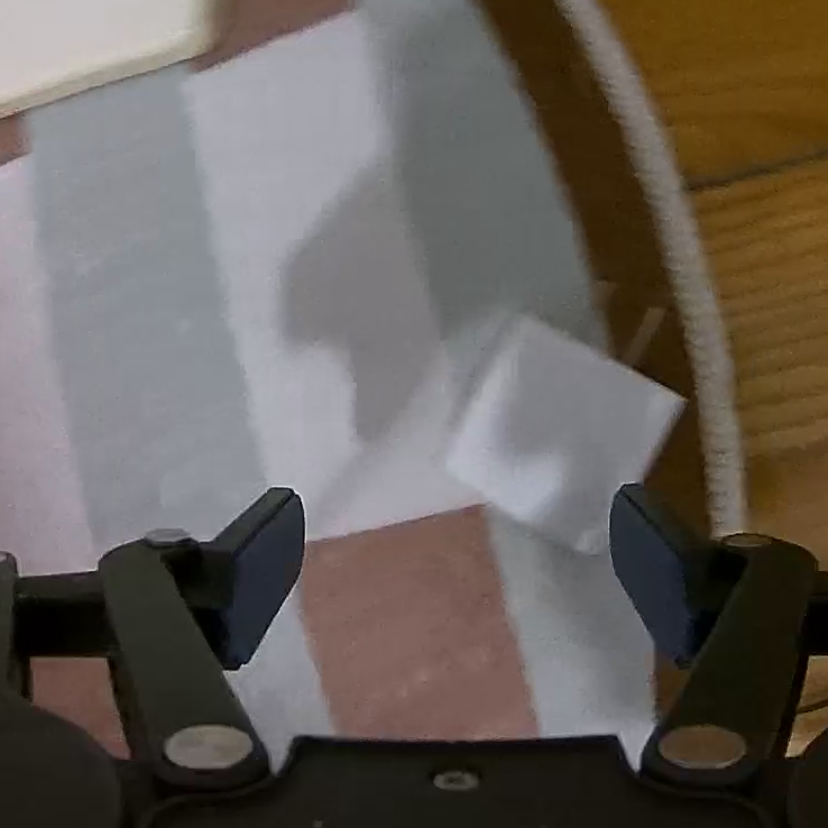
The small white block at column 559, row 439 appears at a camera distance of 177 mm.
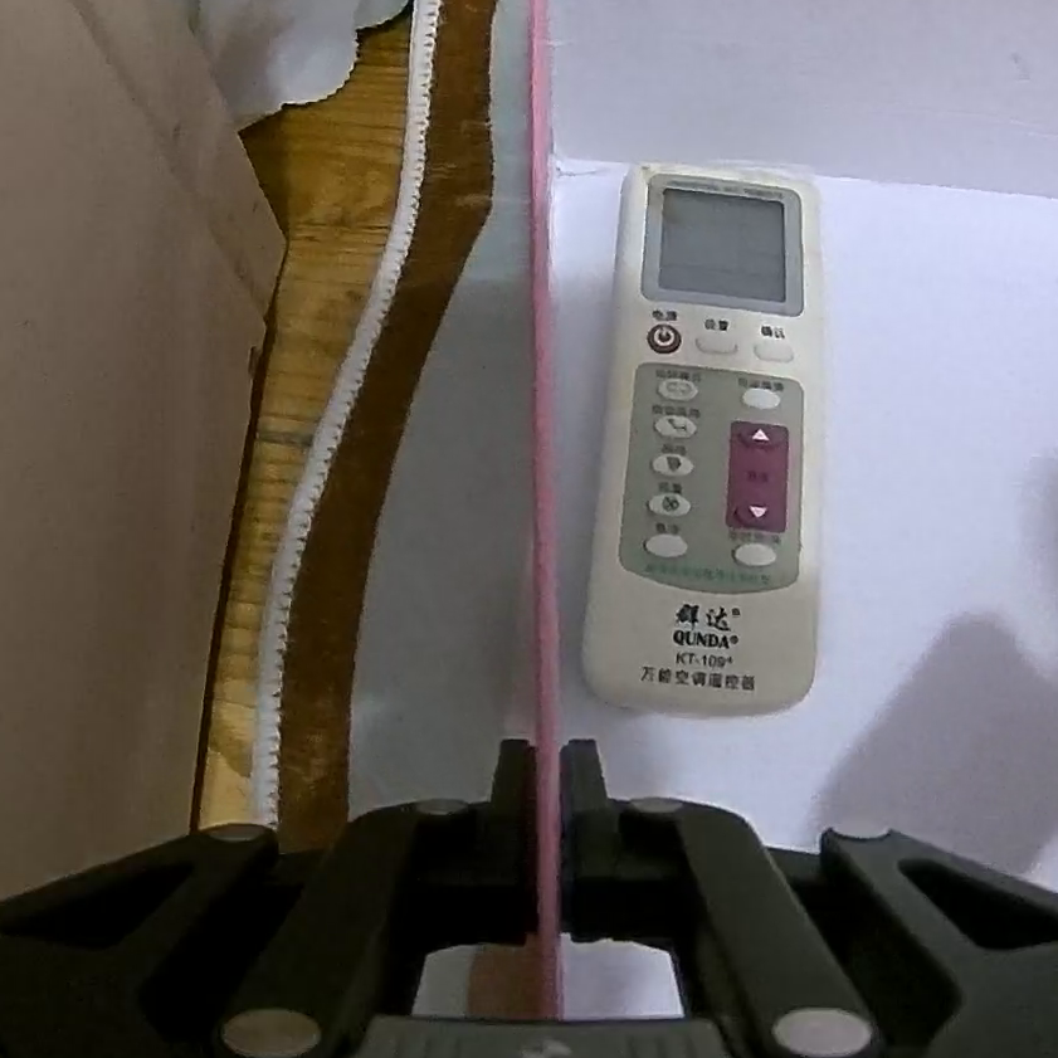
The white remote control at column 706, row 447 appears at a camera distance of 210 mm.
